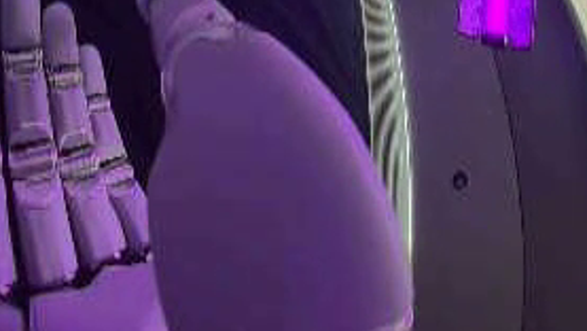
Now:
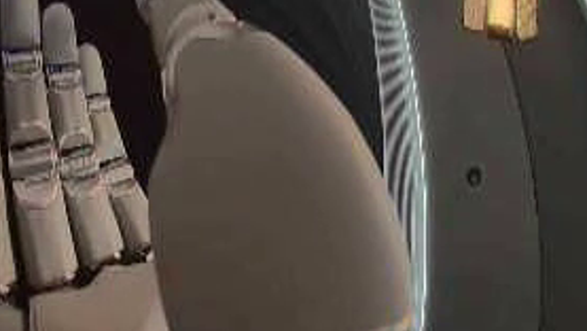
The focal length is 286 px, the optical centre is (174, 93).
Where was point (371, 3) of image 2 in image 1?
[363, 3]
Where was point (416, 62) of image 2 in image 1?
[405, 64]
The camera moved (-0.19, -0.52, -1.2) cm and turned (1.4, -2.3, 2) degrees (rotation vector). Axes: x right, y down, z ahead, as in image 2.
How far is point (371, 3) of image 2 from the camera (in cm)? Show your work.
Match in image 1: (363, 3)
Lens distortion: too large to triangulate
Depth ≈ 162.3 cm
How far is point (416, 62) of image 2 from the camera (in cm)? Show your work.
Match in image 1: (405, 64)
Lens distortion: too large to triangulate
Depth ≈ 125.4 cm
